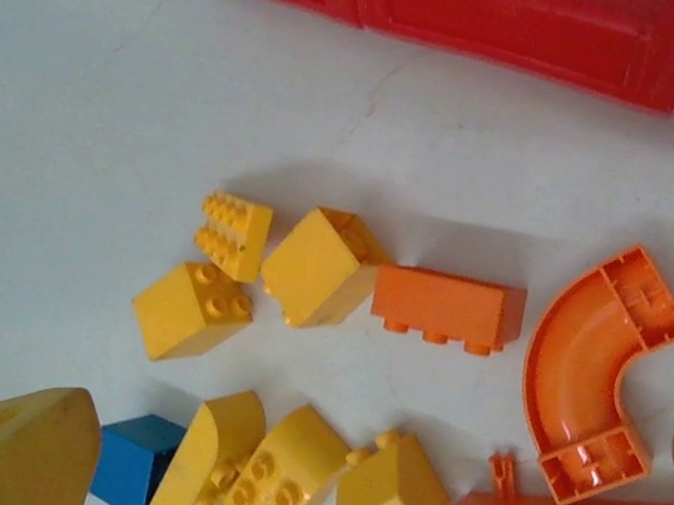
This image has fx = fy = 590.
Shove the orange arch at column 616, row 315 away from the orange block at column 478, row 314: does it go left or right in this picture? right
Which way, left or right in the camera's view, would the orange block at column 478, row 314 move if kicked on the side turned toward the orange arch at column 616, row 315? left
